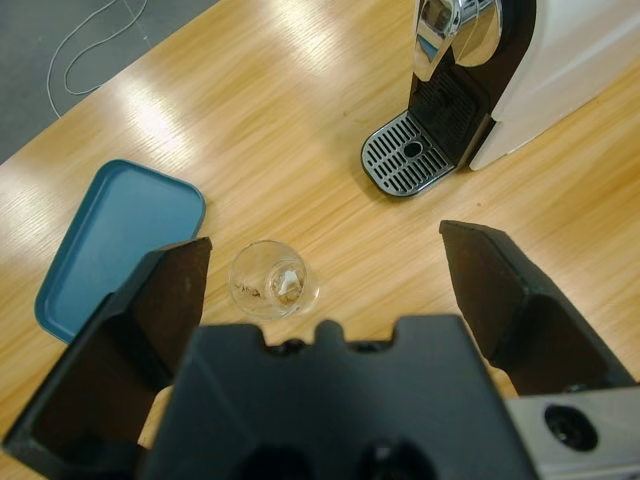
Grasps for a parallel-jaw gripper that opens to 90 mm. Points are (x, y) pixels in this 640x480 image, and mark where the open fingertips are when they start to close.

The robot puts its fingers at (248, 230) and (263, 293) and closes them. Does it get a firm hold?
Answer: Yes

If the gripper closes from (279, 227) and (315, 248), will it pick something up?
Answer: No

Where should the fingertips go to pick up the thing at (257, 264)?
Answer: [[229, 262], [258, 281]]

